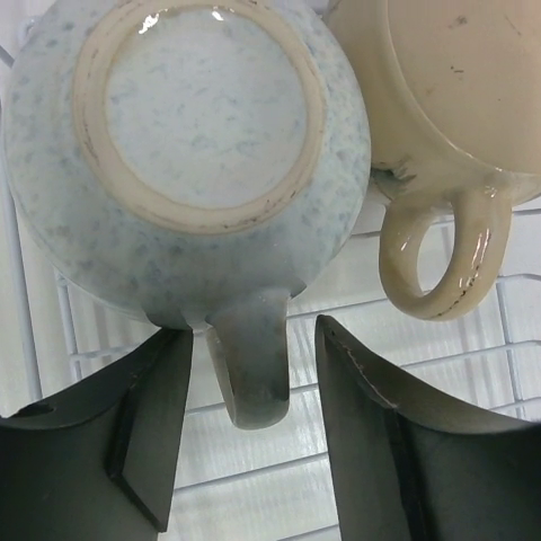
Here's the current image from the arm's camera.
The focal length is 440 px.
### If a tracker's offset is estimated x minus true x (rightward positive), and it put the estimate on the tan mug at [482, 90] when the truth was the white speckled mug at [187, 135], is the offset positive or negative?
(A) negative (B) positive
B

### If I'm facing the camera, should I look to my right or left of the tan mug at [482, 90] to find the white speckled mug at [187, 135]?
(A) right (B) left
A

